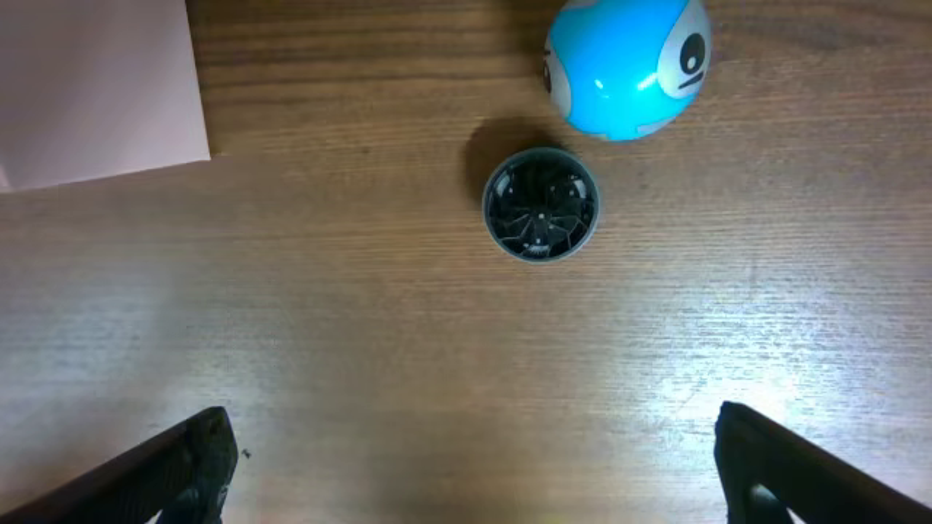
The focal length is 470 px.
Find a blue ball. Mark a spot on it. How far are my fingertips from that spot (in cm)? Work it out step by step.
Where the fingertips would meet: pixel (460, 433), depth ≈ 9.5 cm
Blue ball: pixel (629, 45), depth ≈ 15.8 cm
Forward = object depth - fingertip depth = 15.8 - 9.5 = 6.3 cm
Right of the fingertips ≈ 5.7 cm
Down from the fingertips ≈ -10.7 cm
Straight-line distance = sqrt(forward^2 + right^2 + down^2) = sqrt(6.3^2 + 5.7^2 + (-10.7)^2) = 13.7 cm
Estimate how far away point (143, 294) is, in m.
0.277
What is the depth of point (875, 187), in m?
0.215
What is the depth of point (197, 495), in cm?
8.5
